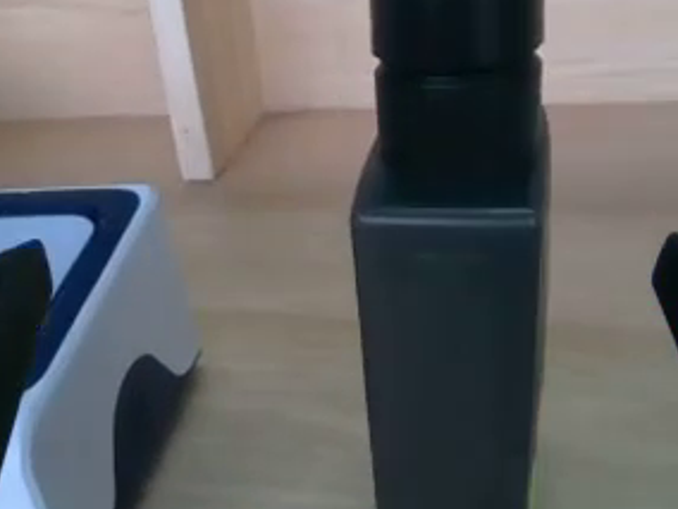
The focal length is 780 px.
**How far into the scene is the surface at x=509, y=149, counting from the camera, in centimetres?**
About 14.7 cm

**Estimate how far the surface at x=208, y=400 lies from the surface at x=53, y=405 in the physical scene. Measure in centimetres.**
About 9.9 cm

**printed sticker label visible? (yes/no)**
No

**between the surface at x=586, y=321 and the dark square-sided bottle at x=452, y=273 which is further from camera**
The surface at x=586, y=321

